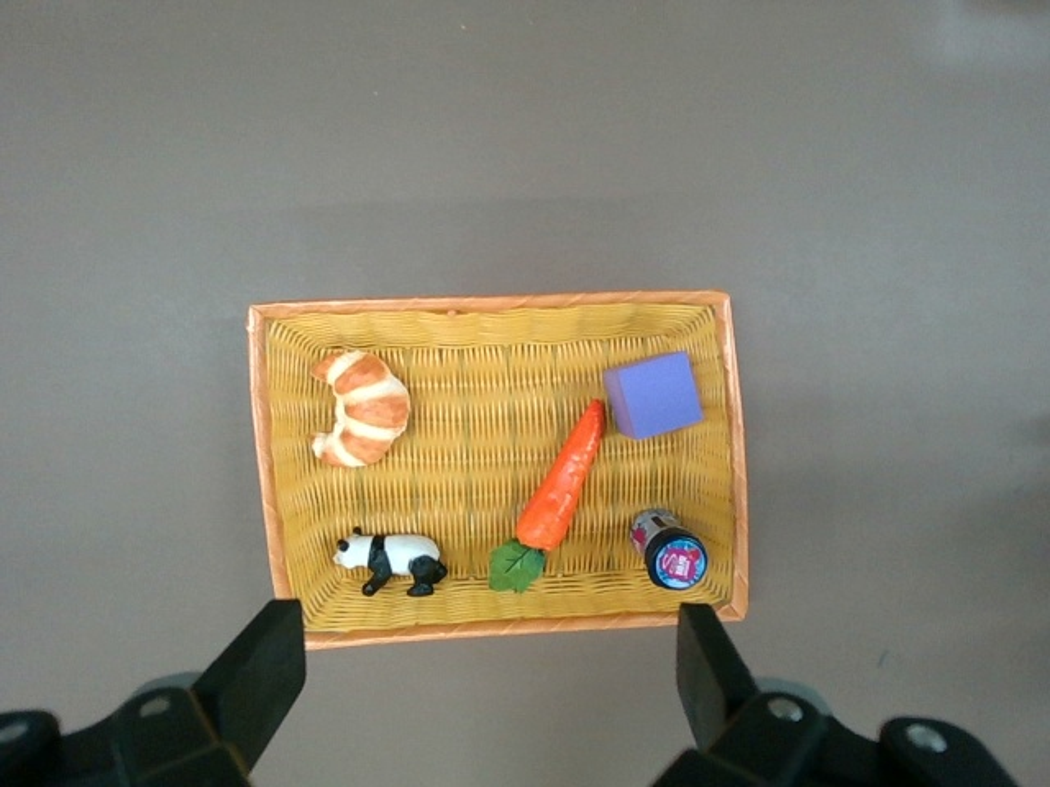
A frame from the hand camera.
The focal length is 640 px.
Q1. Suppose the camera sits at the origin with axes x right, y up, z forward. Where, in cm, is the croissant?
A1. (-12.9, -0.7, 52.2)

